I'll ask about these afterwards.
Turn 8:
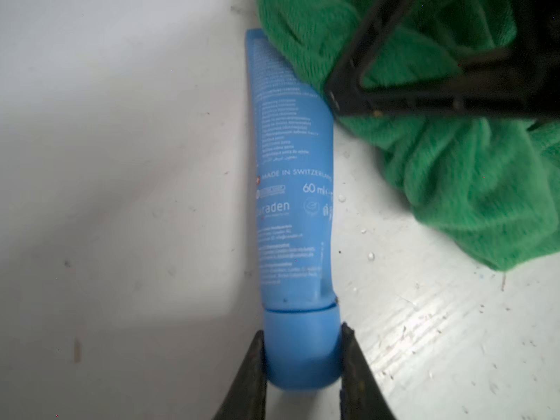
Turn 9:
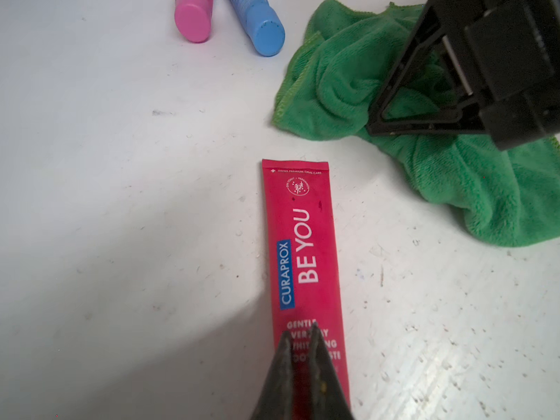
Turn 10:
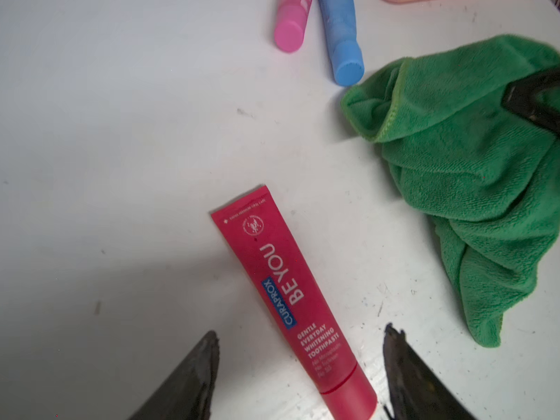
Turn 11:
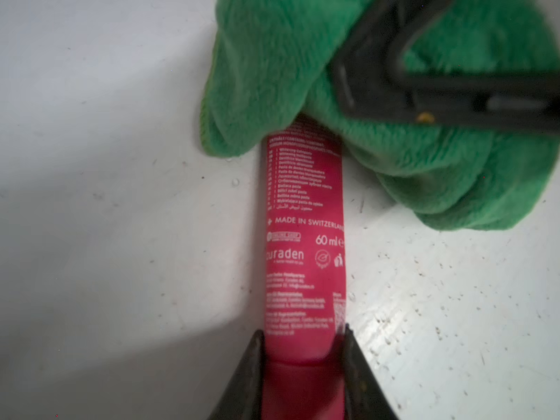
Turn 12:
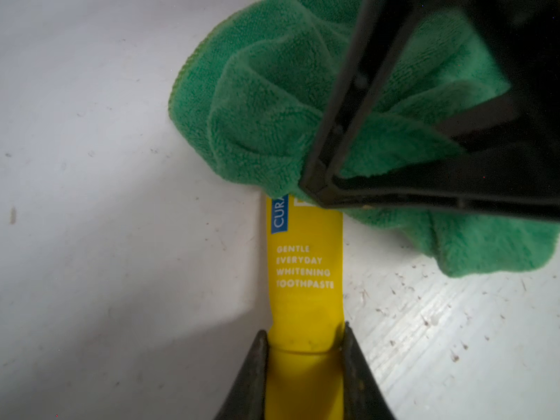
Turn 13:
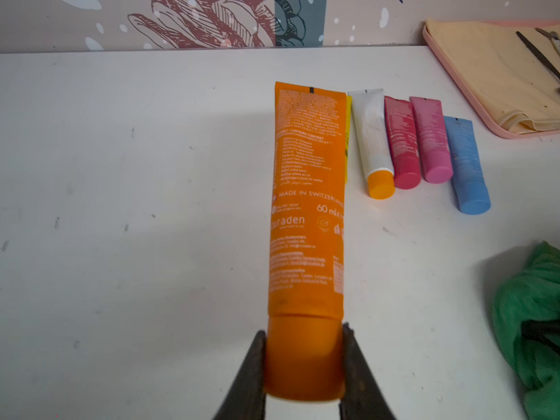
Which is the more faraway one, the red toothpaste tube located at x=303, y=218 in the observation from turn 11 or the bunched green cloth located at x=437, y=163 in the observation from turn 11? the red toothpaste tube
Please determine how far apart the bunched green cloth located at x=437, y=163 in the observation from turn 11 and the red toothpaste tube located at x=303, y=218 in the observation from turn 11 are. 4.9 cm
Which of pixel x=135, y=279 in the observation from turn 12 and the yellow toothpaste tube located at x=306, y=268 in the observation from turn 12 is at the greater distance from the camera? pixel x=135, y=279 in the observation from turn 12
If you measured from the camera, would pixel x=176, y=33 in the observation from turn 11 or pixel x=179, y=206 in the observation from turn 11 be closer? pixel x=179, y=206 in the observation from turn 11
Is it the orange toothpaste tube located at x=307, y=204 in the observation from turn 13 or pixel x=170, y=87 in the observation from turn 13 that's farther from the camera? pixel x=170, y=87 in the observation from turn 13
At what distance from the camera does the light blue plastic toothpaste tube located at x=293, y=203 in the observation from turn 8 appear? 8.8 cm
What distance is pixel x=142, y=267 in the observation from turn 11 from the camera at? 9.9 cm
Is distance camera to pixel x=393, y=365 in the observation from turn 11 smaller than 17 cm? yep
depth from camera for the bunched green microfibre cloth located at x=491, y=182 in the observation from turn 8 8.0 cm
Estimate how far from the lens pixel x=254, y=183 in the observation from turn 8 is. 10.9 cm
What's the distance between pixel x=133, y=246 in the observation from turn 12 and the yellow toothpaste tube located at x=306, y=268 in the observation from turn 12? 8.1 cm
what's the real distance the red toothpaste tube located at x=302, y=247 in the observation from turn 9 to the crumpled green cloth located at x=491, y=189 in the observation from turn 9 11.3 cm
